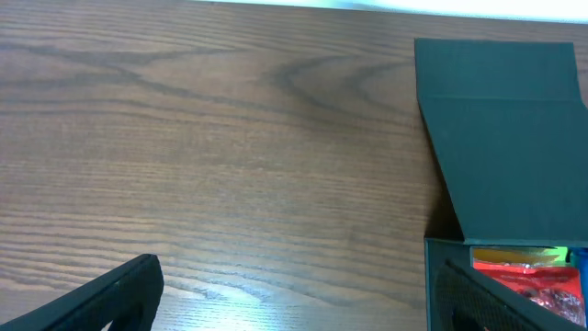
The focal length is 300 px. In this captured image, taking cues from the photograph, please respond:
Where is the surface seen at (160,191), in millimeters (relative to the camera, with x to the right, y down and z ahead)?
(-154, 29, 335)

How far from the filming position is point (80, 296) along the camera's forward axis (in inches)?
2.56

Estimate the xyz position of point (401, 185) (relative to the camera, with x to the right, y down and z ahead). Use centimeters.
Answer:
(11.9, 2.2, 34.1)

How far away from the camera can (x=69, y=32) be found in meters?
0.366

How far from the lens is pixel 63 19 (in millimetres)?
369

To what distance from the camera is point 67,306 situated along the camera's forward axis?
61 mm

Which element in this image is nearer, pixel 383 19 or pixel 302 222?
pixel 302 222

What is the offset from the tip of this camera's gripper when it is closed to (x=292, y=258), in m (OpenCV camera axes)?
(-0.004, 0.067, 0.230)

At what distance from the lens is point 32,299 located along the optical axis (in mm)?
314

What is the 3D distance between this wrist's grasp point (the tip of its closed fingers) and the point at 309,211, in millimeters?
240

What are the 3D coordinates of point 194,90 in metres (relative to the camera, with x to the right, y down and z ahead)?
(-0.123, -0.090, 0.356)

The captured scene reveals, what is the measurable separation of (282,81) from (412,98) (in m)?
0.159

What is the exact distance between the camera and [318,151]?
0.346 metres

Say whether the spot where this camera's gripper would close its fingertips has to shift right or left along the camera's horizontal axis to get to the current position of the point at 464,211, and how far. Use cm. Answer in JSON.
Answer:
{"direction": "right", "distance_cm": 15.0}

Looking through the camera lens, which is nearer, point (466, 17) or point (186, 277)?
point (186, 277)

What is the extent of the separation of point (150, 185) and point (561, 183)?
42.6 cm

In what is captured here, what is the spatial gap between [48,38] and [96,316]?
0.440 m

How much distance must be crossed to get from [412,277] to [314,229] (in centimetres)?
11.8

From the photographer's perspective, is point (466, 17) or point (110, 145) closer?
point (110, 145)

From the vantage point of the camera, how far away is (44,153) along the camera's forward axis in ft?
1.115

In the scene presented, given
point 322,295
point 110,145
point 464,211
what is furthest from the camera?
point 110,145

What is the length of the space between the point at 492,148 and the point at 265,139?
24.6cm

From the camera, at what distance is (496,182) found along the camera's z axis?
28.6cm

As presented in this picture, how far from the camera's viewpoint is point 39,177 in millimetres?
335

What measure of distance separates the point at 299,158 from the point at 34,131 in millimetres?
310

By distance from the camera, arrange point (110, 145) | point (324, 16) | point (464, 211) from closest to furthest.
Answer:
point (464, 211) < point (110, 145) < point (324, 16)

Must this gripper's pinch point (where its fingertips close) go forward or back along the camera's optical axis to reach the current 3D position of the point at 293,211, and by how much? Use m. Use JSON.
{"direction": "forward", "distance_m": 0.239}
